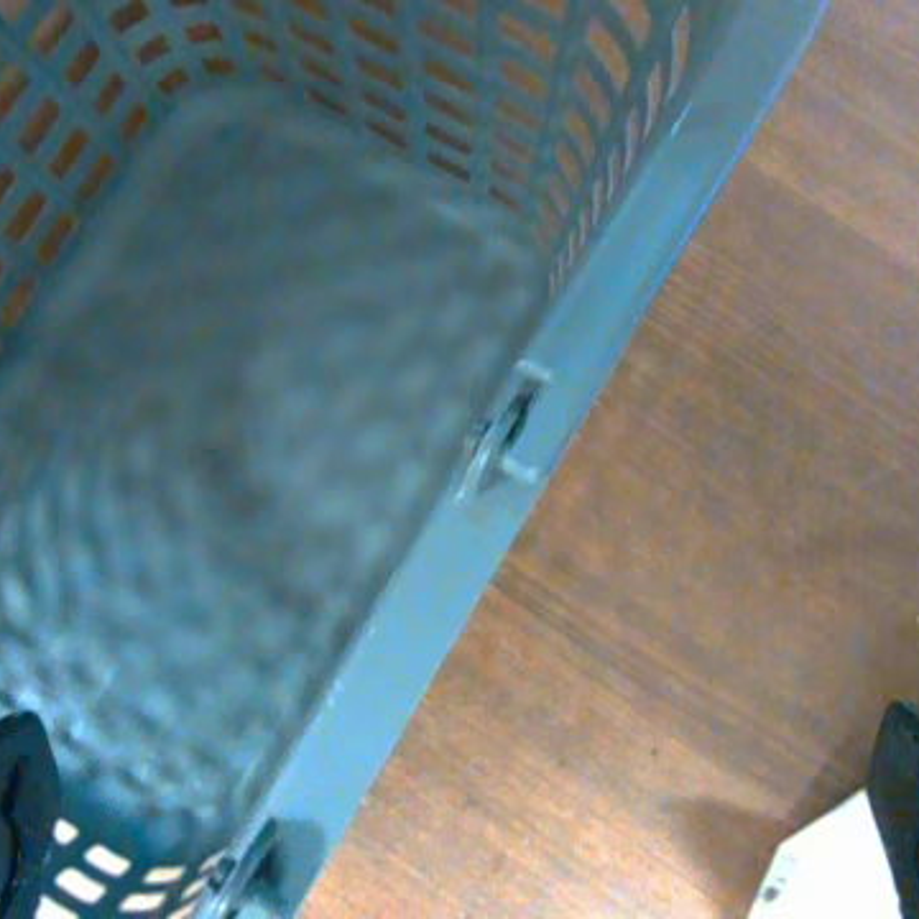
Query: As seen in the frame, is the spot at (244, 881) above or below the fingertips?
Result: In the frame, the spot at (244, 881) is below the fingertips.
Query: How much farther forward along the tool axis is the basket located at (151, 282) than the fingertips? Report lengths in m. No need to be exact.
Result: 0.35 metres from the fingertips.
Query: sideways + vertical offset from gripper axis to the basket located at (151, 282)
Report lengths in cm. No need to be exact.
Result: It's 16 centimetres to the left and 3 centimetres down.
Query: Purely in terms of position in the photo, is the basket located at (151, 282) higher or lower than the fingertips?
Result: In the photo, the basket located at (151, 282) appears higher than the fingertips.
